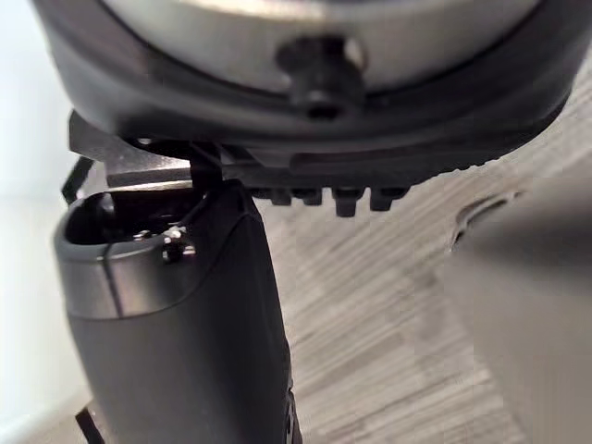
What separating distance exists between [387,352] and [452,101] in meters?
0.710

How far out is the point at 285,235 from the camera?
69.0cm

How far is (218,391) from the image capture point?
6.1cm

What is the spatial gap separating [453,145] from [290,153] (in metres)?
0.036

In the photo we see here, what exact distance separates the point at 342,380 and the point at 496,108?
81.3 centimetres

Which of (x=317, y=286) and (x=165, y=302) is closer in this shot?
(x=165, y=302)

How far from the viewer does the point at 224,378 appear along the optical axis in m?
0.062

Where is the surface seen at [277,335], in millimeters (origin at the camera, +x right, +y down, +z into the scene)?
(-7, 32, 80)

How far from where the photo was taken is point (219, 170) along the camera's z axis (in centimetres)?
6.6

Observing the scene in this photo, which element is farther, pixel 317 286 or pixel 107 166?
pixel 317 286

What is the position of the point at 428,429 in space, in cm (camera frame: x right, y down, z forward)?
(30.5, 48.8, 66.6)

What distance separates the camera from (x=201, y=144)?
62 millimetres

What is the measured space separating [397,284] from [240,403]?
58.7cm

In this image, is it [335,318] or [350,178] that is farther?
[335,318]

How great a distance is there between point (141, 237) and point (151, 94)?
26 mm

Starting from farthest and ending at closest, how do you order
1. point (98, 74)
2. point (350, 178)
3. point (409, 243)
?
point (409, 243)
point (350, 178)
point (98, 74)

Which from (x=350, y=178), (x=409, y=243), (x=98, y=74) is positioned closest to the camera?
(x=98, y=74)

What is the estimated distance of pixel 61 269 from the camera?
52 mm

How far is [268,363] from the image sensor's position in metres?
0.075

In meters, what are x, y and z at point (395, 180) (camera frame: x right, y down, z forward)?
(0.028, -0.013, 0.083)

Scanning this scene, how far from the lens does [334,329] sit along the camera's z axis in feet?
2.310

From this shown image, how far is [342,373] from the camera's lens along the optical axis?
732 millimetres

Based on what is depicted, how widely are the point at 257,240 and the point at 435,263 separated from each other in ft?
1.850
